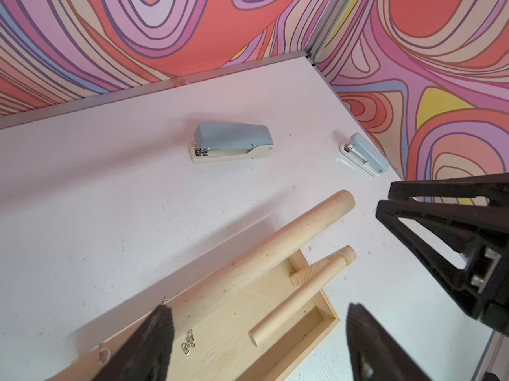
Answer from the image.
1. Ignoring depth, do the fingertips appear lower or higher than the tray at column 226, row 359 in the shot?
The fingertips are higher in the shot.
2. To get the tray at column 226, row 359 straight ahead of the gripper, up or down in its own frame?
The gripper should go down.
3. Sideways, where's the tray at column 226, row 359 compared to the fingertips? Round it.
Maybe 4 centimeters to the left.
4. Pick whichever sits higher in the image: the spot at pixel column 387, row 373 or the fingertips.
In the image, the fingertips appear higher than the spot at pixel column 387, row 373.
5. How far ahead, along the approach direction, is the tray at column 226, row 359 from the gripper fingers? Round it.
14 centimeters ahead.
